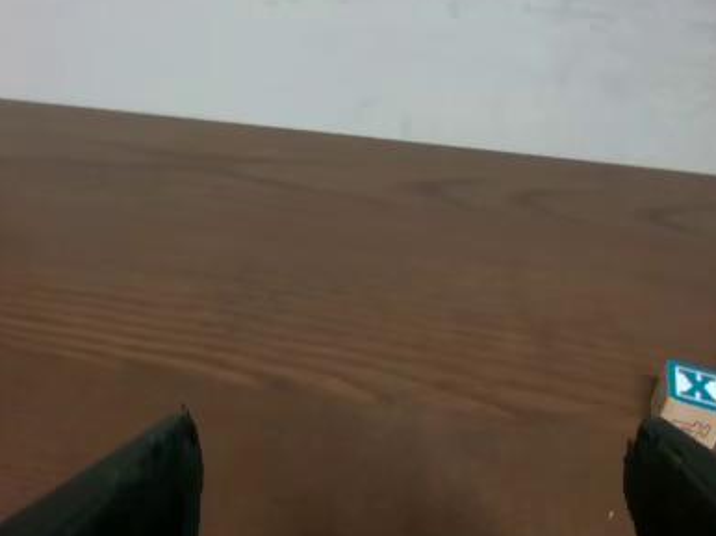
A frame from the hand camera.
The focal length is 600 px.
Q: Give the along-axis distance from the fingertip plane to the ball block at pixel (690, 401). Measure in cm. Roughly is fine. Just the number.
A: 16
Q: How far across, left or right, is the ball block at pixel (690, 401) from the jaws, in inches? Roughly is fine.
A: 5 to the right
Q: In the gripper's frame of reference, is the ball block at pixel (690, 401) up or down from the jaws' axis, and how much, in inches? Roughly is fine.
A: 5 down
